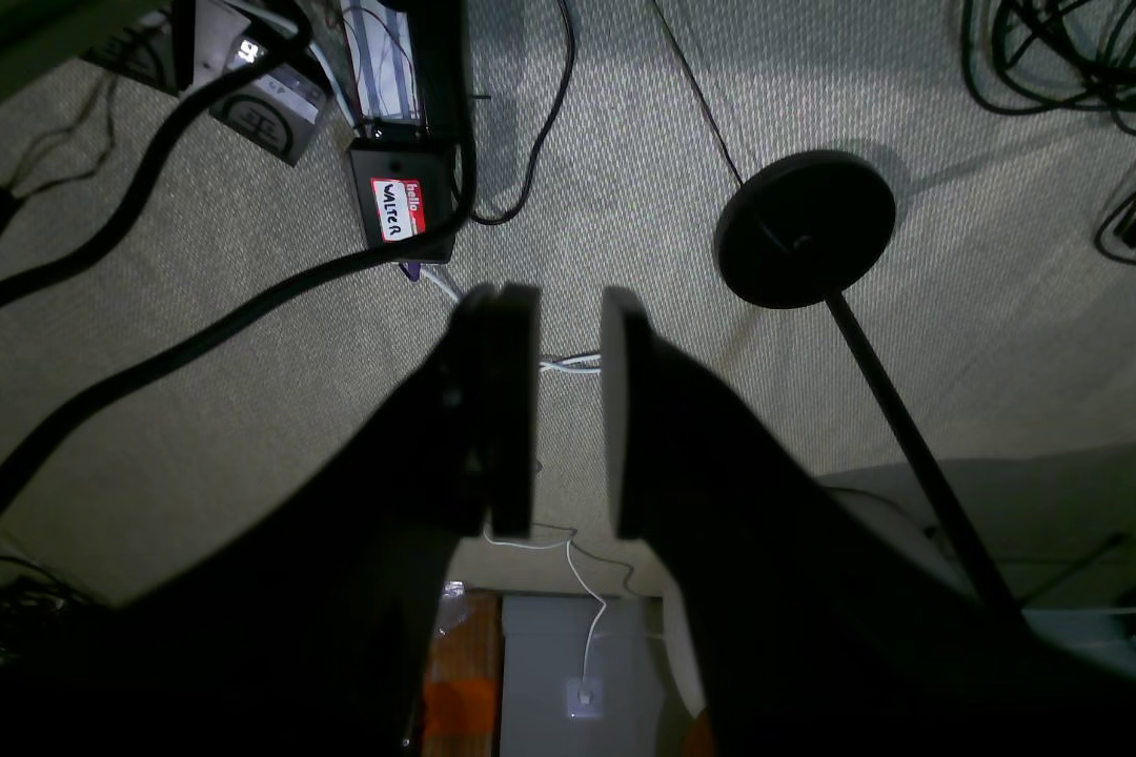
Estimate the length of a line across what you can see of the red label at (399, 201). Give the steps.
True size ≈ 6.4 cm
Edges: (394, 178), (407, 238)
Size in pixels = √((407 − 394)² + (238 − 178)²) = 61 px
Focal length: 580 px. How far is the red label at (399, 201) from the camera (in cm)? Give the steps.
Depth = focal length × true size / size in pixels = 580 × 6.4 / 61 = 60.9 cm
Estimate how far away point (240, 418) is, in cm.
96.9
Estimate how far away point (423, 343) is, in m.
0.86
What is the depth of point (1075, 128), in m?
0.66
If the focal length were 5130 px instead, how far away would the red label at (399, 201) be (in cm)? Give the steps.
Depth = focal length × true size / size in pixels = 5130 × 6.4 / 61 = 538.2 cm
